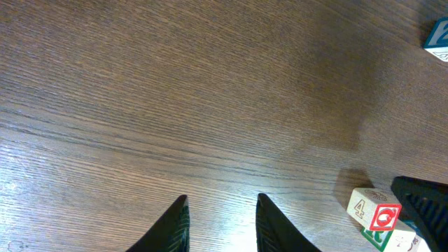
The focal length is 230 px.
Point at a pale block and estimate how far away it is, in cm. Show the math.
Pixel: (374, 207)
Opposite edges: (366, 228), (380, 191)
Apparent span = sqrt((380 - 366)^2 + (228 - 191)^2) = 40 px
Physical span ≈ 4.1 cm
Distance = focal length * physical span / apparent span = 230 * 4.1 / 40 = 23.6 cm
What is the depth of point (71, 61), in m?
0.159
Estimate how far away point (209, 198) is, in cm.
20.8
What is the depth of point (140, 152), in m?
0.185
